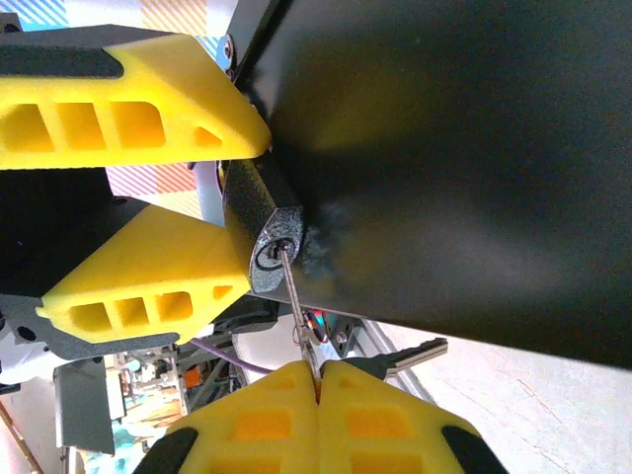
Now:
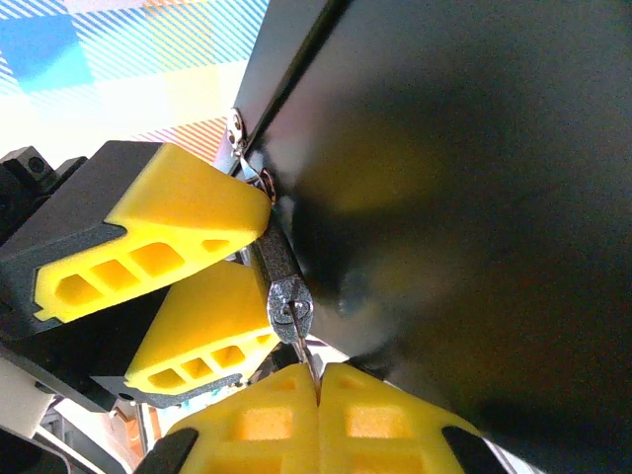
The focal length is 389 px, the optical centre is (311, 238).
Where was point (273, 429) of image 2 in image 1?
moved
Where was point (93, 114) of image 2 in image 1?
hidden
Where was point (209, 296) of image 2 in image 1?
[163, 222]
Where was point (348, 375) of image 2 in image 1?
on the gripper
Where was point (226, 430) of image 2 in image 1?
on the gripper
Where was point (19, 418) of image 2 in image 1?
out of view
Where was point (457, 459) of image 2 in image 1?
on the gripper
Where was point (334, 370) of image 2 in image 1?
on the gripper
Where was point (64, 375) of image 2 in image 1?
out of view
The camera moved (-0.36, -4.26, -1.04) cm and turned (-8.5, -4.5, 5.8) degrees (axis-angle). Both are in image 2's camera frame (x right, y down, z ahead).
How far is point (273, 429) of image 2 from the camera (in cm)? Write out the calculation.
In image 1: it moved, so can't triangulate
Estimated depth ≈ 7.2 cm
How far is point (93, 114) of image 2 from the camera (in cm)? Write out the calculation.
In image 1: hidden, so can't triangulate
Estimated depth ≈ 55.7 cm
